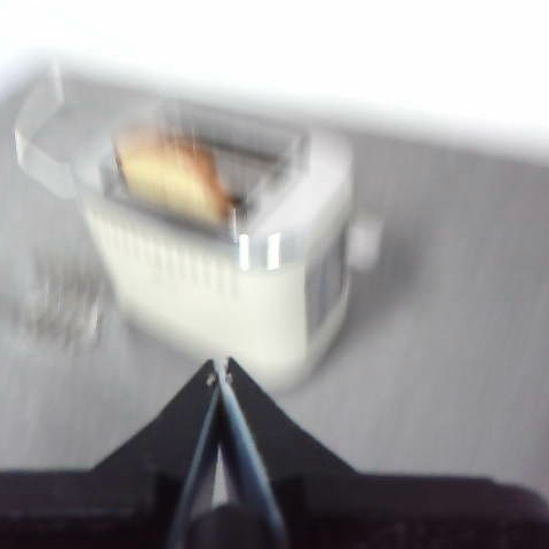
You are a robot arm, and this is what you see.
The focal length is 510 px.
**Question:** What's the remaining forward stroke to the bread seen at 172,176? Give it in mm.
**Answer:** 337 mm

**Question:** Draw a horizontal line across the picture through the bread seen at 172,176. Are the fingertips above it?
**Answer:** Nope

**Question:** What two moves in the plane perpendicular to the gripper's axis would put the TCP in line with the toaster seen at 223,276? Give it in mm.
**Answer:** Right: 2 mm and down: 82 mm

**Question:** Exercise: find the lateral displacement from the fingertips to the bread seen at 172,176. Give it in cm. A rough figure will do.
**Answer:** Left: 4 cm

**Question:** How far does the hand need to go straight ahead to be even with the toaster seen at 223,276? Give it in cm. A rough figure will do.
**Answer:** 28 cm

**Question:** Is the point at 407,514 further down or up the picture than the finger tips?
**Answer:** Down

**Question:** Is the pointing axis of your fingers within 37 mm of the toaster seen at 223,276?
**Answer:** Nope

